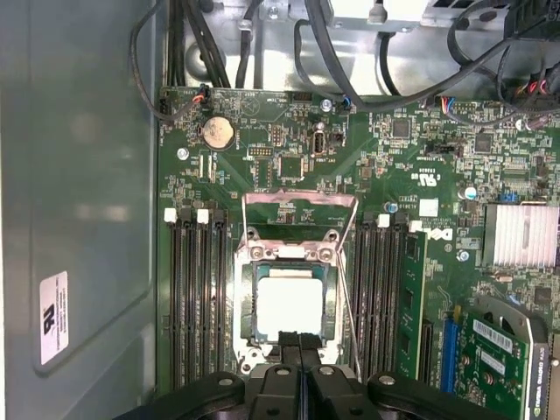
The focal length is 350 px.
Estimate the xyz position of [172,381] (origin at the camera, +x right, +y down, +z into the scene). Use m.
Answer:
(-0.076, 0.119, 0.243)

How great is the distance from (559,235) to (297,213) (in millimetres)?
186

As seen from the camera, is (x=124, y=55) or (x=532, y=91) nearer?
(x=124, y=55)

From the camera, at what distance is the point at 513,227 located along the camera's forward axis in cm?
23.5

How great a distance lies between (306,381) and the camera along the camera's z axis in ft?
0.388

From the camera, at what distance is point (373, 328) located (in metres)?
0.243

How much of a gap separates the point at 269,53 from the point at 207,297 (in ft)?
0.581

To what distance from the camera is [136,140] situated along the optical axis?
203 millimetres

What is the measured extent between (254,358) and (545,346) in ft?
0.560

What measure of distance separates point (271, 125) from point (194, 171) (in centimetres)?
6.1

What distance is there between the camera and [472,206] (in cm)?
23.8

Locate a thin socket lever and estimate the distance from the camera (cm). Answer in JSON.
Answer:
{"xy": [354, 341], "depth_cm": 24.5}

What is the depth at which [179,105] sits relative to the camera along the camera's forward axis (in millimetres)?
232

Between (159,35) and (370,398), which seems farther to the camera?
(159,35)

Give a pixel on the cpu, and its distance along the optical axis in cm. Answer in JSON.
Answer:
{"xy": [289, 304], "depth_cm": 23.4}

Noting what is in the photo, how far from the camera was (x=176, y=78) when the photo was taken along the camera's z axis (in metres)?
0.245

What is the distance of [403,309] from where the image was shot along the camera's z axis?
23.3cm

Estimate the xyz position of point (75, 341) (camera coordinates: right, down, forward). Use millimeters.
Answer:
(-85, 53, 142)

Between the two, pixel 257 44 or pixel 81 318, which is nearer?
pixel 81 318
